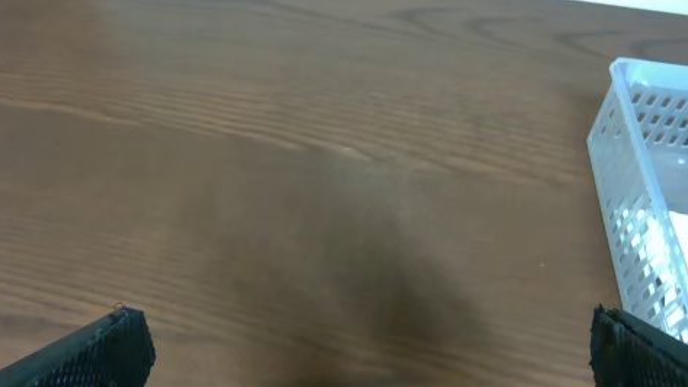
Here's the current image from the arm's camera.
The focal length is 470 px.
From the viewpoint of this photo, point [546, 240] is 38 cm away.
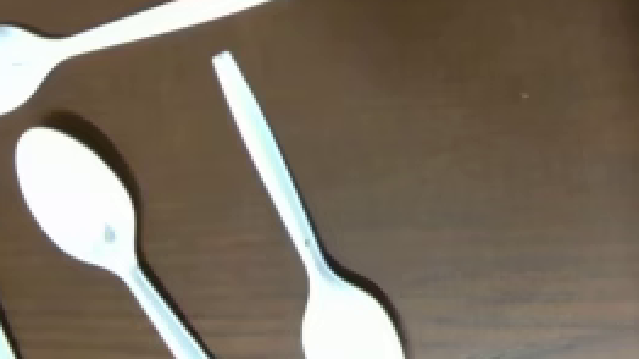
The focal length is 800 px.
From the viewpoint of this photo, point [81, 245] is 34 cm away.
